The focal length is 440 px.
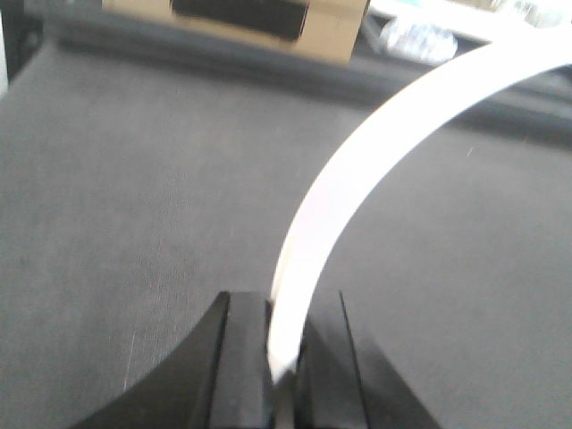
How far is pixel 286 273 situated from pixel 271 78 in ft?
2.567

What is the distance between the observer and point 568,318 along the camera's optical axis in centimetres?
55.4

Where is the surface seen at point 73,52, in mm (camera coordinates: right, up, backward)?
(-345, 245, -761)

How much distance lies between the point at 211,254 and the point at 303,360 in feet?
1.320

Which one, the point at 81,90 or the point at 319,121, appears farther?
the point at 319,121

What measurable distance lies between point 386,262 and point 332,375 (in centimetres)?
48.6

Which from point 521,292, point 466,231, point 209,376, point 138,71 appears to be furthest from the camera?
point 138,71

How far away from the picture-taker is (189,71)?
812mm

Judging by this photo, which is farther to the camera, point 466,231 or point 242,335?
point 466,231

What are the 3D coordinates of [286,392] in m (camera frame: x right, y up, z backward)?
(0.002, -0.039, -0.088)

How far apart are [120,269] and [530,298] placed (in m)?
0.497

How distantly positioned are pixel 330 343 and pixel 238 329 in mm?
20

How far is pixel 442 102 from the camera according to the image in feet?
0.290

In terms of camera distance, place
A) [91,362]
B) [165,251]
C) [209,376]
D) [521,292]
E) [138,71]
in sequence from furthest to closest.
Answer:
[138,71]
[521,292]
[165,251]
[91,362]
[209,376]

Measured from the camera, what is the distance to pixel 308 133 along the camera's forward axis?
29.69 inches

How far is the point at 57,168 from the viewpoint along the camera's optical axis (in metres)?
0.526

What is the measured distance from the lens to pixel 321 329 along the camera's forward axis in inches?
3.71

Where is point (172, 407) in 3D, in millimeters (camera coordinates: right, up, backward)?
(-16, -33, -70)

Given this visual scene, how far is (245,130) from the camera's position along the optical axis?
710 mm

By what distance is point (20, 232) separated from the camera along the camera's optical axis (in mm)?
440

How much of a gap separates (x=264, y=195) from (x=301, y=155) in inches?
5.28

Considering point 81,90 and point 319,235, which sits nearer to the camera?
point 319,235

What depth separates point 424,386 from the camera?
41.9 centimetres
